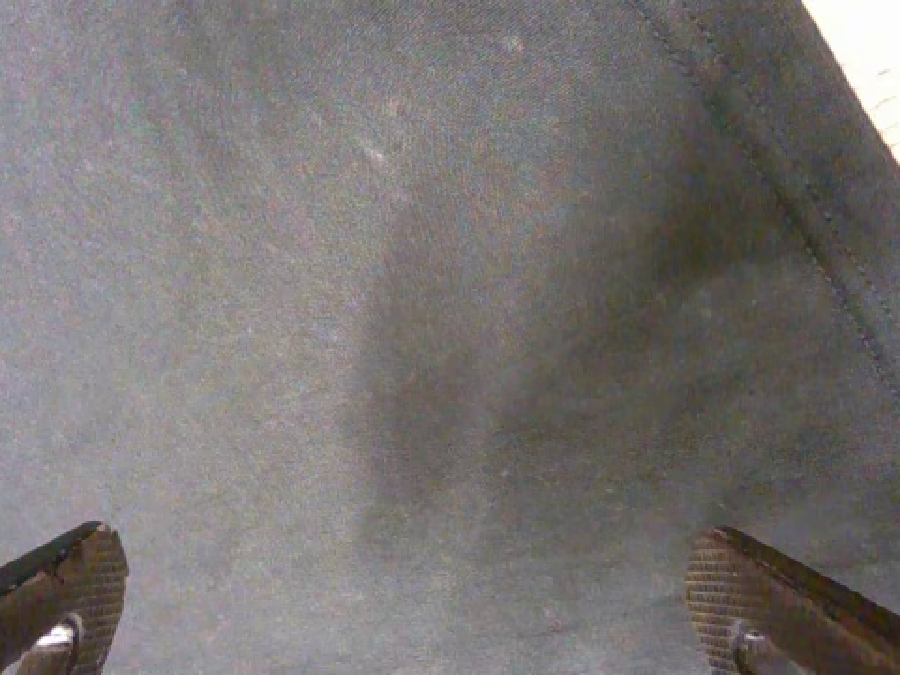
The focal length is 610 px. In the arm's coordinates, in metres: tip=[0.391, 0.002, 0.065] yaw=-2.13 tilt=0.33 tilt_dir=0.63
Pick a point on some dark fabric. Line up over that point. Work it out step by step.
Dark fabric: pixel (417, 299)
Where the gripper would land: (489, 386)
Offset right in the image ~ -0.020 m
Offset up in the image ~ 0.021 m
Image right, in the arm's axes = (cos(yaw), sin(yaw)) = (cos(-2.13), sin(-2.13)) = (-0.531, -0.848)
Image up, in the arm's axes = (-sin(yaw), cos(yaw)) = (0.848, -0.531)
Move = offset right * image right + offset up * image up = -0.020 * (-0.531, -0.848) + 0.021 * (0.848, -0.531) = (0.028, 0.006) m
New position = tip + move = (0.391, 0.002) + (0.028, 0.006) = (0.419, 0.008) m
Distance to move = sqrt(0.028**2 + 0.006**2) = 0.029 m
Lined up before the move (within 0.02 m)? 0.029 >= 0.02, so no
